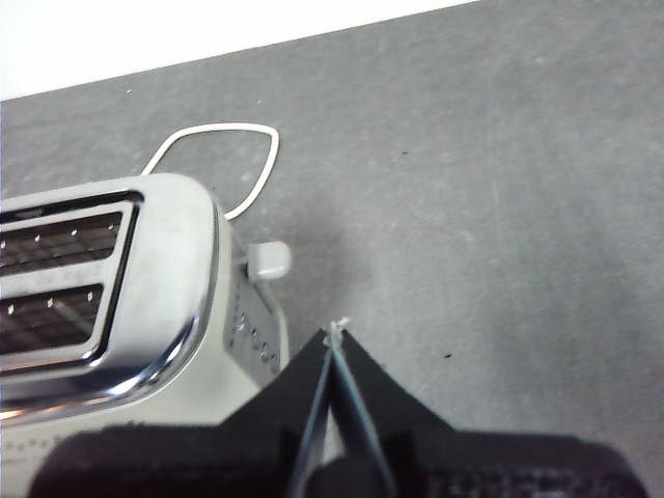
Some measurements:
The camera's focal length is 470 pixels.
Operator question: is the toaster at (x=105, y=281) on the right of the gripper?
=> No
How far in front of the end effector tip, along its axis, is the toaster at (x=105, y=281) in cm?
=> 11.5 centimeters
